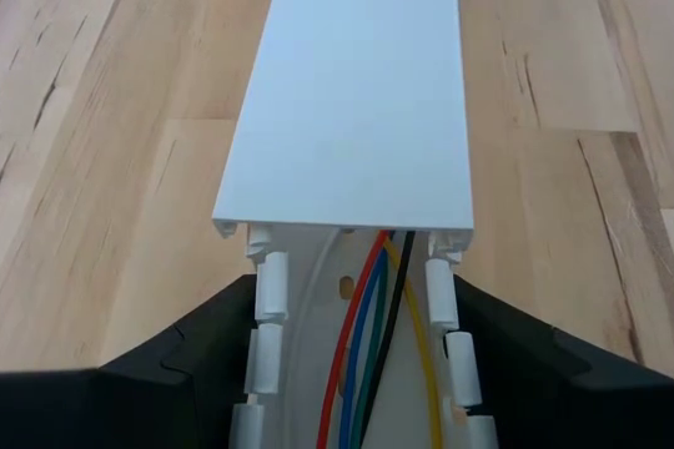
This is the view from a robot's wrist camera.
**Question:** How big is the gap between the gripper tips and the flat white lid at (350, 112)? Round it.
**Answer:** about 5 centimetres

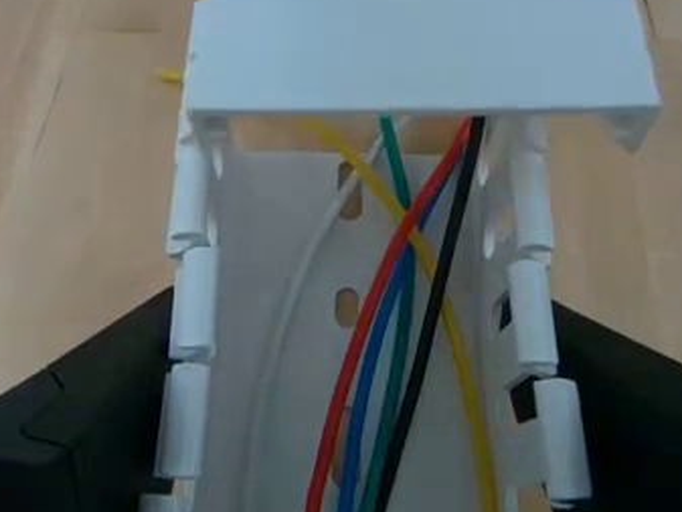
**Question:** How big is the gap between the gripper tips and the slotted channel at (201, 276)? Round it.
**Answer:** about 4 centimetres

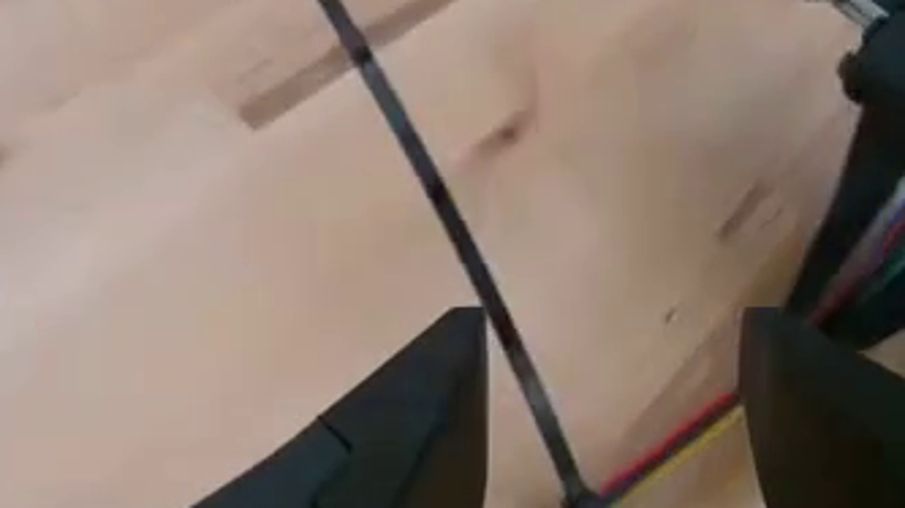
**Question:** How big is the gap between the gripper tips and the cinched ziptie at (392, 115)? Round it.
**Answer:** about 17 centimetres

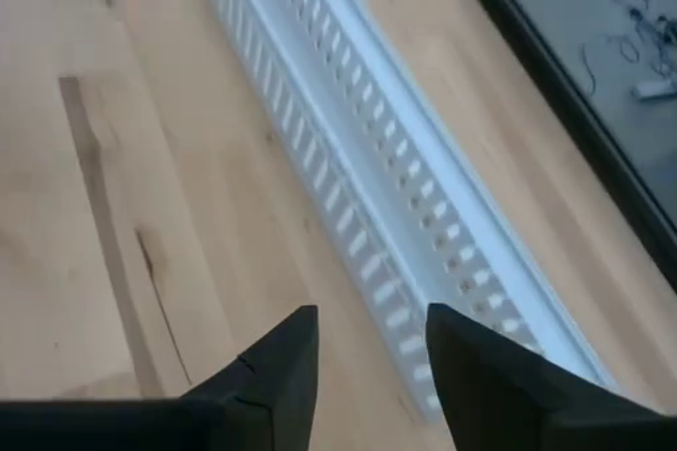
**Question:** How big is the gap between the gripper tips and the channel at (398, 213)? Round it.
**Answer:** about 16 centimetres

